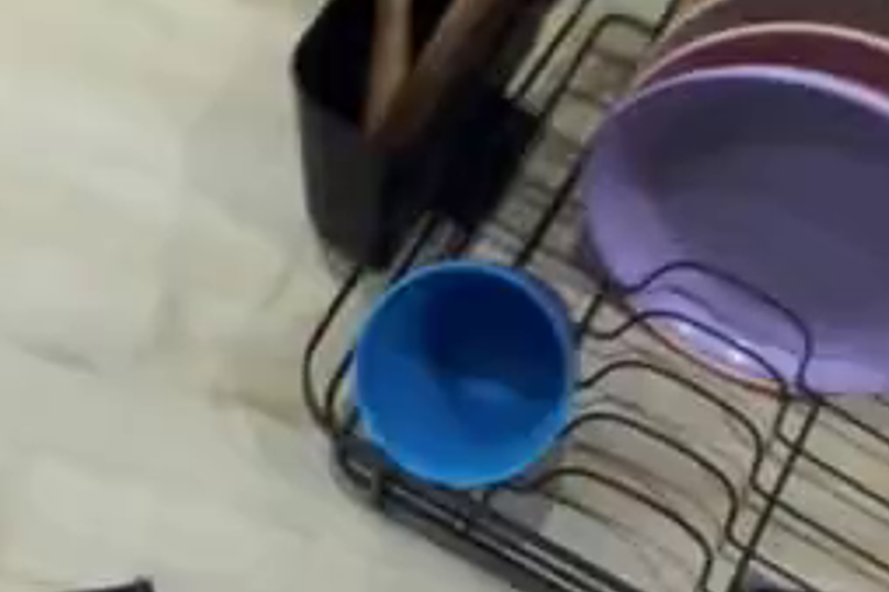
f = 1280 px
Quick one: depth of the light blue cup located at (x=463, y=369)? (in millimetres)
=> 484
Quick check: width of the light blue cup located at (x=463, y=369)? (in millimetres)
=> 79
